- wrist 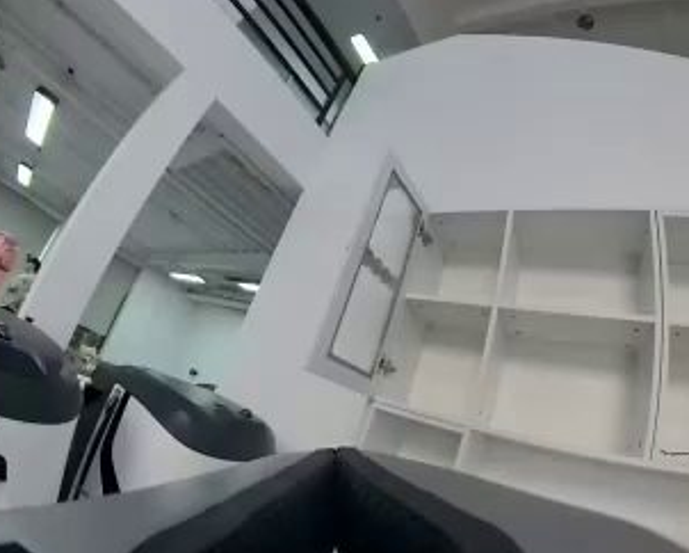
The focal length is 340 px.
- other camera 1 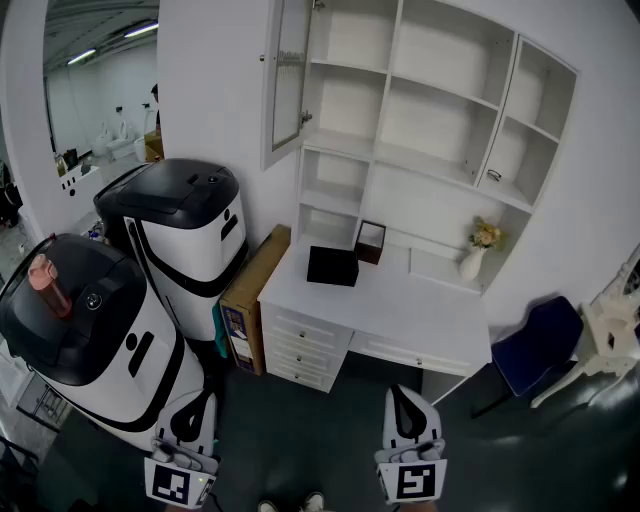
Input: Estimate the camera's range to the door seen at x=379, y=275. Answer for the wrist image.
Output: 0.93 metres
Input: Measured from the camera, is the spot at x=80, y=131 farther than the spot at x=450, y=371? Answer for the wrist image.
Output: yes
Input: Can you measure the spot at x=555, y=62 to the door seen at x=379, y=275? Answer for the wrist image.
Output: 1.63 metres
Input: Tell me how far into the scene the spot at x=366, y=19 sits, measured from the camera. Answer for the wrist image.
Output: 4.58 metres
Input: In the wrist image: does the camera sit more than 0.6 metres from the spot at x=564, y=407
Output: yes
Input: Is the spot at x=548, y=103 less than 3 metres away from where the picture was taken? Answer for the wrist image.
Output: yes
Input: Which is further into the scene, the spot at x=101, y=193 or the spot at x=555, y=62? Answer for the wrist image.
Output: the spot at x=555, y=62
